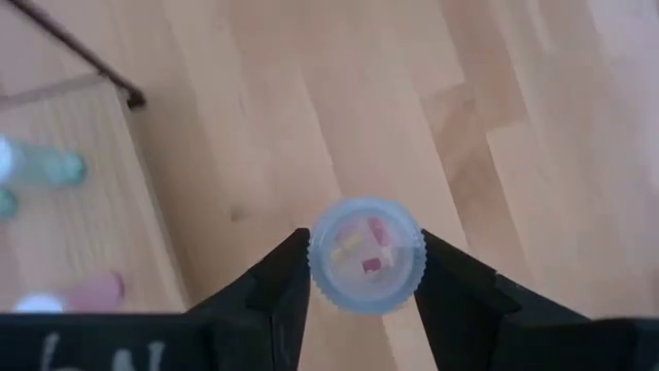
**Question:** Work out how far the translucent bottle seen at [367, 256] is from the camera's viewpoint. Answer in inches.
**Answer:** 4 inches

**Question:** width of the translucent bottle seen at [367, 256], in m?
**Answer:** 0.03 meters

